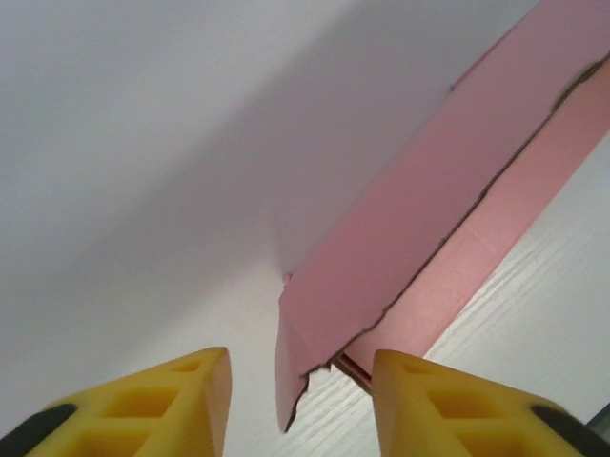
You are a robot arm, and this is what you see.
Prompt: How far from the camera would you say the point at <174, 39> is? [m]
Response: 0.204 m

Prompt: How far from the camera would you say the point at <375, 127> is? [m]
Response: 0.215 m

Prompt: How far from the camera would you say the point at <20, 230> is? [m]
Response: 0.195 m

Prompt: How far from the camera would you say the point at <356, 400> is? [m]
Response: 0.213 m

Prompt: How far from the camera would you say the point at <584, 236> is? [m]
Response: 0.228 m

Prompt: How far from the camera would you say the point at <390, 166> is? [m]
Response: 0.215 m

